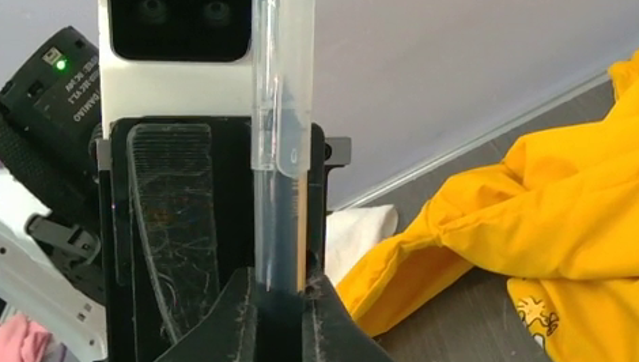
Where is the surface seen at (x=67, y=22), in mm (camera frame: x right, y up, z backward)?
(-298, 187, -688)

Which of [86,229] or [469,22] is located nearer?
[86,229]

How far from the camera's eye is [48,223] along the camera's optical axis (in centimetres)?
30.5

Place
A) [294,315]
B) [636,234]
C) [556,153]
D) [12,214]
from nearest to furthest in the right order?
[294,315], [12,214], [636,234], [556,153]

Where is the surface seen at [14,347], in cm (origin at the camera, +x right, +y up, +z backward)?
(-51.7, -28.2, -95.5)

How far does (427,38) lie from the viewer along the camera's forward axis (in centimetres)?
74.9

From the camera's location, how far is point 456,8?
0.730 metres

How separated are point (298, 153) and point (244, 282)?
0.039 metres

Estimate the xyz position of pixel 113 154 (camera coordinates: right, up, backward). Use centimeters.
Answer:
(-5.8, 0.7, -16.4)

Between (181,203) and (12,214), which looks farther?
(12,214)

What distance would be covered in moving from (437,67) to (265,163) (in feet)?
2.297

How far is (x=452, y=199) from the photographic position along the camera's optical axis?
1.848 ft

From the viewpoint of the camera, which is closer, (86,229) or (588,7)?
(86,229)

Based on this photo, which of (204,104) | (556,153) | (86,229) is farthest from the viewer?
(556,153)

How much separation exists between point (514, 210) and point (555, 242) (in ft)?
0.140

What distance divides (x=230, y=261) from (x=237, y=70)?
6.2cm

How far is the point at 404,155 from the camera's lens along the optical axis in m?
0.827

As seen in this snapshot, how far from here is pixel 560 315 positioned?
1.589ft

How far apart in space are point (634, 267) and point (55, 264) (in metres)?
0.404

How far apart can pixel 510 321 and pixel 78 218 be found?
40.9 centimetres

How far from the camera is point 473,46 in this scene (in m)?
0.761

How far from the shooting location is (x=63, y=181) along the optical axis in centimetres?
24.7

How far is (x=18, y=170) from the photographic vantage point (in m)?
0.246
